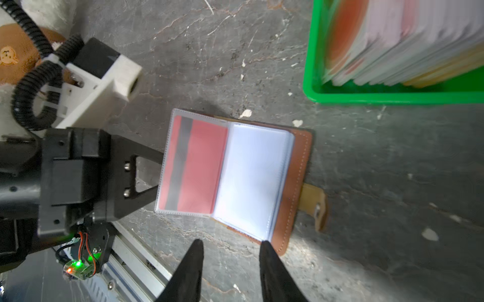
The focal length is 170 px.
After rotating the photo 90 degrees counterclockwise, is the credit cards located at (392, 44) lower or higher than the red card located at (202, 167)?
Higher
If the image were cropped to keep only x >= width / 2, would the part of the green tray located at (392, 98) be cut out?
No
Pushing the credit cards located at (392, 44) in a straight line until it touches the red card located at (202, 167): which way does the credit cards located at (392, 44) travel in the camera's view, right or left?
Left
